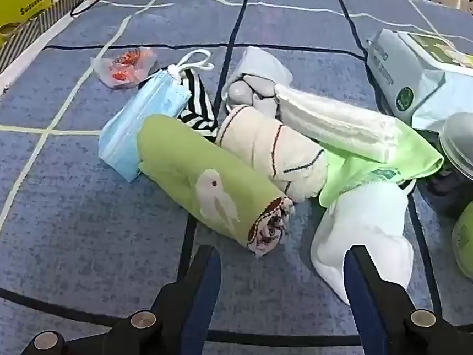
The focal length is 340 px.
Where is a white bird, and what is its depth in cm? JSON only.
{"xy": [215, 205], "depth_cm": 19.1}
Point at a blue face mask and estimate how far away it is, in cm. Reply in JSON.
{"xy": [163, 92], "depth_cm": 24.6}
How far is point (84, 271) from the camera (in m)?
0.189
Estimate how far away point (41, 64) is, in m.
0.342
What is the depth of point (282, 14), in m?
0.467
